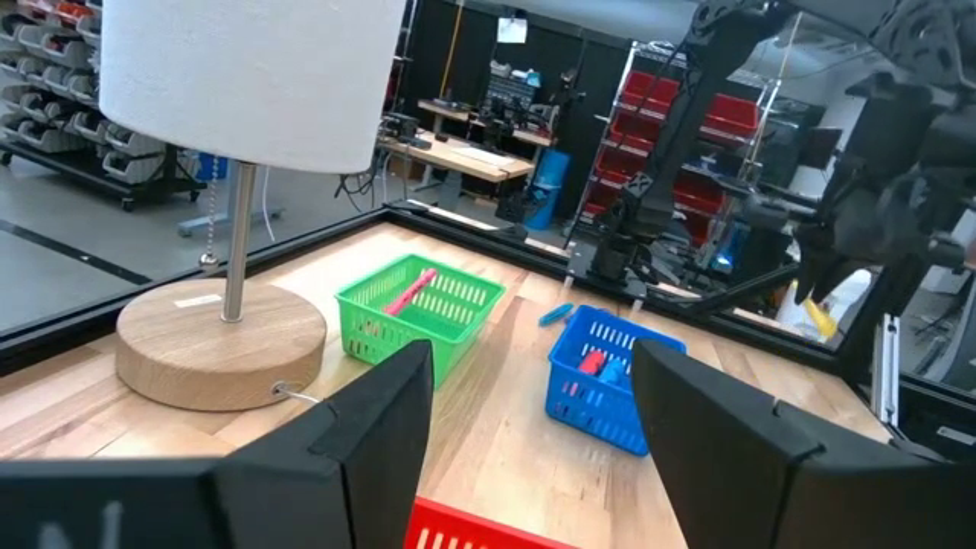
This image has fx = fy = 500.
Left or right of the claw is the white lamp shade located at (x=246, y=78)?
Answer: left
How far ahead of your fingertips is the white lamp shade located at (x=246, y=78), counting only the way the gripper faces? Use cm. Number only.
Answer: 18.5
